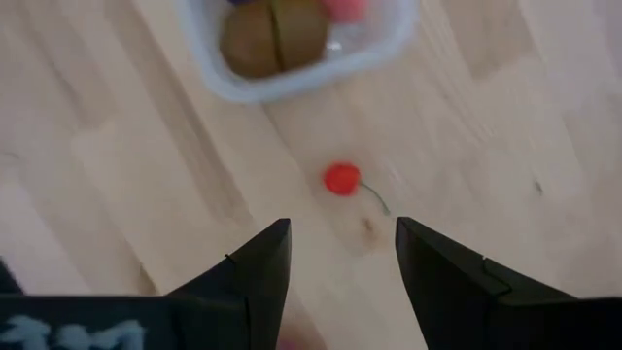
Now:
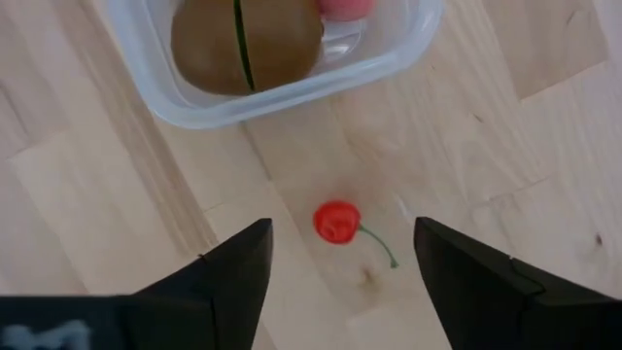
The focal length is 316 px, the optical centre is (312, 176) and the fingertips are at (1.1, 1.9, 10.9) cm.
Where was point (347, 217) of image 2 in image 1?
[349, 177]
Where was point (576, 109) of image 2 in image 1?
[516, 87]
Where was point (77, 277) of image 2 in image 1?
[121, 236]
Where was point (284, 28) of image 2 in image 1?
[307, 27]
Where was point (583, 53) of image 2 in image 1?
[517, 45]
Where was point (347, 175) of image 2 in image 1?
[348, 142]
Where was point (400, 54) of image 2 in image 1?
[388, 44]
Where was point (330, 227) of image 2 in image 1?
[336, 184]
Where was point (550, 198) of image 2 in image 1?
[501, 156]
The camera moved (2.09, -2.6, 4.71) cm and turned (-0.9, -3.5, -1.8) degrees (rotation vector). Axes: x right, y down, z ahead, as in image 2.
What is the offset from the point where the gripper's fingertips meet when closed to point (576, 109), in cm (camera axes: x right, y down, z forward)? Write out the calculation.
In image 1: (516, 87)
Lens distortion: small
With the camera's turn undone = (516, 87) rotated by (0.9, 3.5, 1.8) degrees = (548, 85)
Disparity in x = 548 - 576 = -28 px
Pixels from centre = 548 - 312 = 236 px
Depth = (focal length × move right - pixels from centre × move ahead) / disparity = (316 × 2.09 - 236 × 4.71) / (-28) = (660.44 - 1111.56) / (-28) = -451.12 / (-28) = 16.1 cm
Right of the camera ≈ 13.7 cm
Down from the camera ≈ -3.5 cm
Offset = (right, down, depth) - fingertips = (13.7, -3.5, 16.1) - (1.1, 1.9, 10.9) = (12.6, -5.4, 5.2) cm
If I closed now, would that point be between the fingertips? no
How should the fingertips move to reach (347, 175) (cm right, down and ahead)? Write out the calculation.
In image 1: (348, 142)
Lens distortion: small
With the camera's turn undone = (348, 142) rotated by (0.9, 3.5, 1.8) degrees = (369, 138)
Disparity in y = 138 - 175 = -37 px
Pixels from centre = 138 - 176 = -38 px
Depth = (focal length × move down - pixels from centre × move ahead) / disparity = (316 × (-2.6) - (-38) × 4.71) / (-37) = (-821.6 - (-178.98)) / (-37) = -642.62 / (-37) = 17.4 cm
Right of the camera = (x - centre x) × depth / focal length = (347 - 312) × 17.4 / 316 = 1.9 cm
Down from the camera = (y - centre y) × depth / focal length = (175 - 176) × 17.4 / 316 = -0.1 cm
Offset = (right, down, depth) - fingertips = (1.9, -0.1, 17.4) - (1.1, 1.9, 10.9) = (0.8, -2.0, 6.5) cm
If I closed now, would that point be between the fingertips? no
